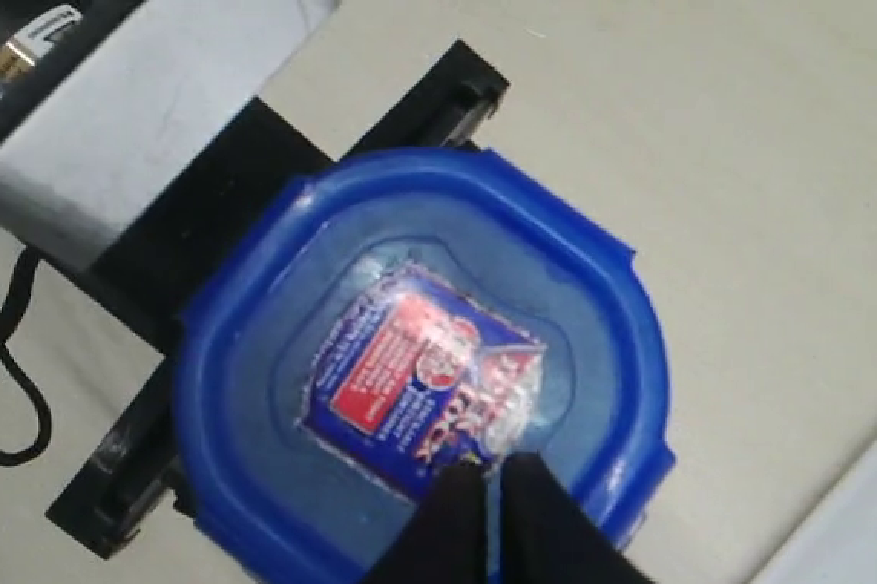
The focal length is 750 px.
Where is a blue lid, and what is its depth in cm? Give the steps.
Pixel: (420, 313)
Edges: (176, 425), (652, 312)
Size in pixels = √((652 − 176)² + (425 − 312)²) = 489 px
Real size ≈ 8.5 cm
Depth = focal length × real size ÷ size in pixels = 750 × 8.5 ÷ 489 = 13.0 cm
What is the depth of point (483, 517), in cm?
9.9
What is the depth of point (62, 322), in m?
0.359
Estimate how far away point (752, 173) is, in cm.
35.5
